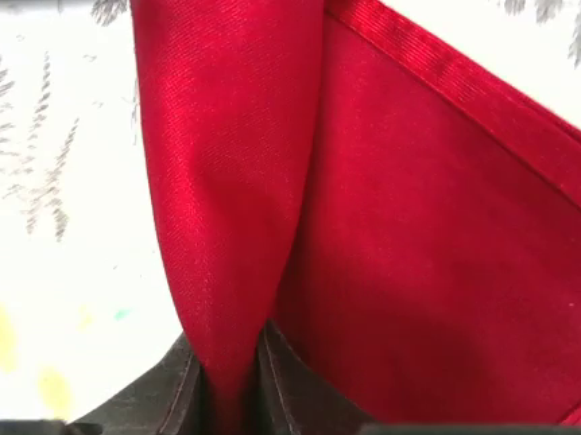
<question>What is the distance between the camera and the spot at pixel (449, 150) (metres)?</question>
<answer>0.124 m</answer>
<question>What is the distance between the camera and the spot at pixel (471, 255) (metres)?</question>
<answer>0.121 m</answer>
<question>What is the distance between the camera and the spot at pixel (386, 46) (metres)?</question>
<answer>0.129 m</answer>
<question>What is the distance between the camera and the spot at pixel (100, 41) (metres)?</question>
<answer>0.174 m</answer>
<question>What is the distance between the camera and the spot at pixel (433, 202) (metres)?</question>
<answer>0.125 m</answer>
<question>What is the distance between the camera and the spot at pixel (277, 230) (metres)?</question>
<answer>0.124 m</answer>
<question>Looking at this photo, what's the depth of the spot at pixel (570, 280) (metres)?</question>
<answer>0.113 m</answer>
